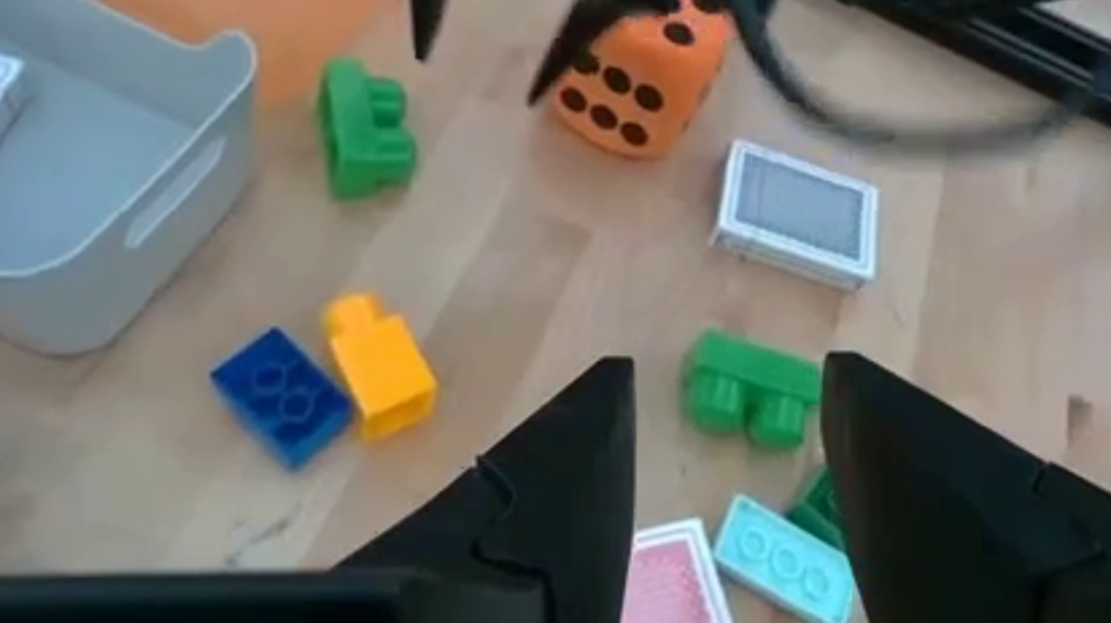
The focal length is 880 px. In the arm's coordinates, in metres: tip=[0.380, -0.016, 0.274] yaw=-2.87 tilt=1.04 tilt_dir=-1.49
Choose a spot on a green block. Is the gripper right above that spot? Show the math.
Green block: at (362, 101)
Spot straight below the gripper: below the picture
Gap right in the picture ≈ -0.079 m
Gap up in the picture ≈ 0.258 m
Picture right, in the arm's axes = (cos(yaw), sin(yaw)) = (cos(-2.87), sin(-2.87)) = (-0.963, -0.268)
Picture up, in the arm's axes = (-sin(yaw), cos(yaw)) = (0.268, -0.963)
Move = gap right × picture right + gap up × picture up = -0.079 × (-0.963, -0.268) + 0.258 × (0.268, -0.963) = (0.145, -0.227) m
Target = tip + move = (0.380, -0.016) + (0.145, -0.227) = (0.525, -0.243) m
Distance to move = √(0.145² + (-0.227)²) = 0.269 m
Lined up (within 0.02 m)? 0.269 ≥ 0.02, so no
